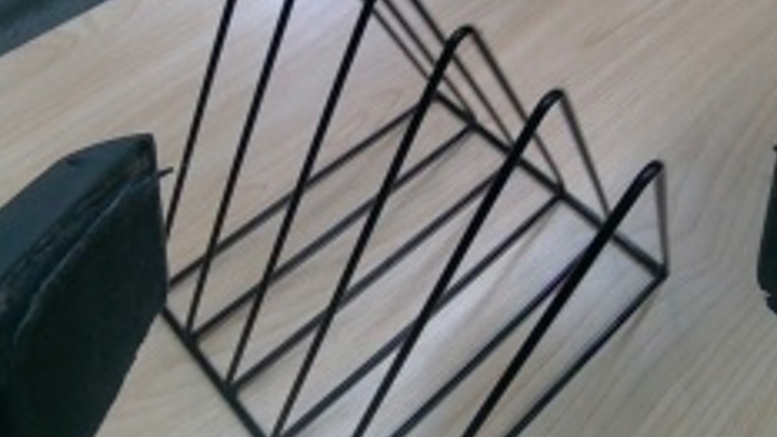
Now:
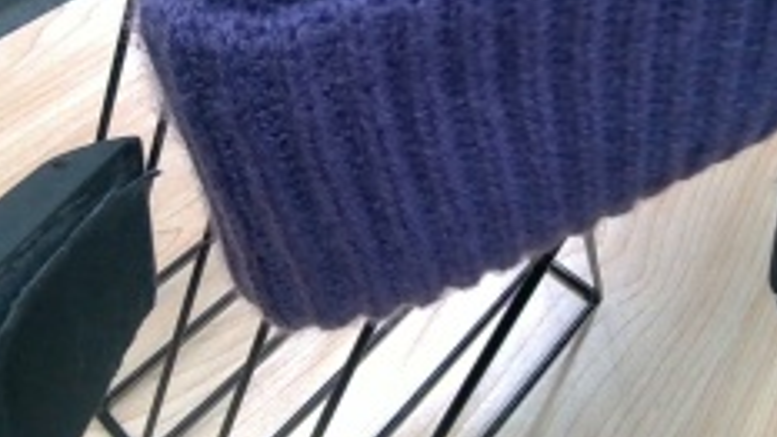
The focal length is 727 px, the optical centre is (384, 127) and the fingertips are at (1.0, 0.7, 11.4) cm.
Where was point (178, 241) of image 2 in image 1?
[263, 196]
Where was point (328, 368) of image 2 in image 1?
[399, 322]
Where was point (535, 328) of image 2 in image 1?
[601, 297]
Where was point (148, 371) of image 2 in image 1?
[235, 311]
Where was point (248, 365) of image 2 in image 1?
[328, 311]
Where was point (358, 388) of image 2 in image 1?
[427, 342]
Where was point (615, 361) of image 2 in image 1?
[678, 335]
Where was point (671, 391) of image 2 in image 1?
[733, 368]
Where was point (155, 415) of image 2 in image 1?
[240, 351]
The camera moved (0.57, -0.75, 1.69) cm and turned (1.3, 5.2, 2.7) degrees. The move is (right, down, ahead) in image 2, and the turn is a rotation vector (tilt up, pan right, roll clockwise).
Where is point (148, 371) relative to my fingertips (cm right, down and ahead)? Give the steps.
In image 1: (235, 311)
Lens distortion: small
With the camera's turn undone = (235, 311) rotated by (-1.3, -5.2, -2.7) degrees = (173, 342)
Shift in y = 342 - 371 = -29 px
Pixels from centre = 342 - 127 = 215 px
Depth = (focal length * move down - pixels from centre * move ahead) / shift = (727 * (-0.75) - 215 * 1.69) / (-29) = (-545.25 - 363.35) / (-29) = -908.6 / (-29) = 31.3 cm
Right of the camera = (x - centre x) * depth / focal length = (148 - 384) * 31.3 / 727 = -10.2 cm
Down from the camera = (y - centre y) * depth / focal length = (371 - 127) * 31.3 / 727 = 10.5 cm
Offset = (right, down, depth) - fingertips = (-10.2, 10.5, 31.3) - (1.0, 0.7, 11.4) = (-11.2, 9.8, 19.9) cm
Between the fingers? no
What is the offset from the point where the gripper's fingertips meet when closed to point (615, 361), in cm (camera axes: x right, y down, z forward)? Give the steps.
In image 1: (678, 335)
Lens distortion: small
With the camera's turn undone = (678, 335) rotated by (-1.3, -5.2, -2.7) degrees = (615, 334)
Shift in y = 334 - 361 = -27 px
Pixels from centre = 334 - 127 = 207 px
Depth = (focal length * move down - pixels from centre * move ahead) / shift = (727 * (-0.75) - 207 * 1.69) / (-27) = (-545.25 - 349.83) / (-27) = -895.08 / (-27) = 33.2 cm
Right of the camera = (x - centre x) * depth / focal length = (615 - 384) * 33.2 / 727 = 10.5 cm
Down from the camera = (y - centre y) * depth / focal length = (361 - 127) * 33.2 / 727 = 10.7 cm
Offset = (right, down, depth) - fingertips = (10.5, 10.7, 33.2) - (1.0, 0.7, 11.4) = (9.5, 10.0, 21.8) cm
Between the fingers? no
